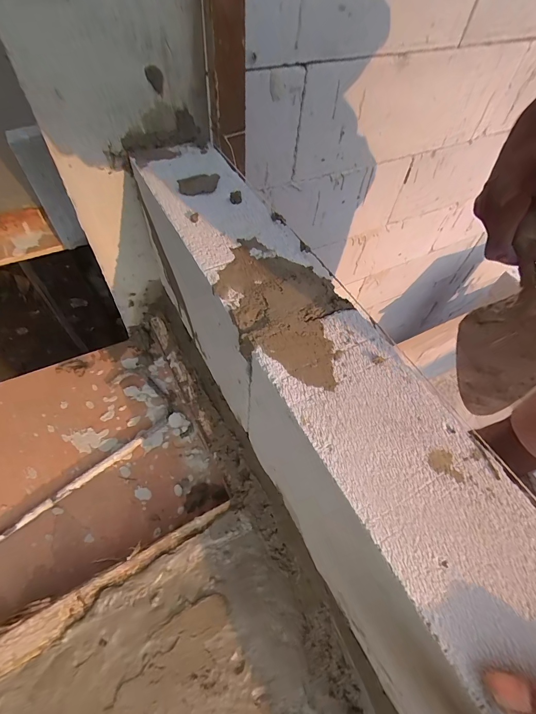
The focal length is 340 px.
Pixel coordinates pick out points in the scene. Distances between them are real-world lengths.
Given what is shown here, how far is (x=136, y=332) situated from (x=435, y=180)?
36.55 inches

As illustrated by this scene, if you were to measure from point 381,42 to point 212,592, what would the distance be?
0.903 m

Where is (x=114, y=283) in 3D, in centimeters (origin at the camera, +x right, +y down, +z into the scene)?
(-22.9, -10.9, 51.1)

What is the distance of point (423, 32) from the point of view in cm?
64.9

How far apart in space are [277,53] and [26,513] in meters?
0.766

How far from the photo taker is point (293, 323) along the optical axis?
270 mm

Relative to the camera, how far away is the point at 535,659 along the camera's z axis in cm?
16.6

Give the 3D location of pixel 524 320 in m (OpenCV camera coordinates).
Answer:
(0.218, -0.031, 0.291)

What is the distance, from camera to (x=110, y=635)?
1.119ft

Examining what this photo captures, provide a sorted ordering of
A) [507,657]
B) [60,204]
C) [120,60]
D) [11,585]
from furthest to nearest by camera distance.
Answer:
1. [60,204]
2. [11,585]
3. [120,60]
4. [507,657]

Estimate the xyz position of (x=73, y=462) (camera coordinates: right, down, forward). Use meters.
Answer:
(-0.277, 0.151, 0.488)

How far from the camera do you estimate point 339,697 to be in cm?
32.5

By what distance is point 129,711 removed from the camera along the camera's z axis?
1.038ft

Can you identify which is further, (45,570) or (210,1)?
(45,570)

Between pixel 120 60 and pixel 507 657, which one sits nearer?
pixel 507 657

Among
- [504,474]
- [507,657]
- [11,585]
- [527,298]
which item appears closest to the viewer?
[507,657]

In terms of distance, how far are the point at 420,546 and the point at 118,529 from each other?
0.399 meters

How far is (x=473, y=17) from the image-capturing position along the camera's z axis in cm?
67.7

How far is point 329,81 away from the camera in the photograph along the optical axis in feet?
2.046

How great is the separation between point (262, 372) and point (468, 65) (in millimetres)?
941

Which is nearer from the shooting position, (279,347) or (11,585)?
(279,347)

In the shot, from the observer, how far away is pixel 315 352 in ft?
0.842

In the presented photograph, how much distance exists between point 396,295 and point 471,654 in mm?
1407
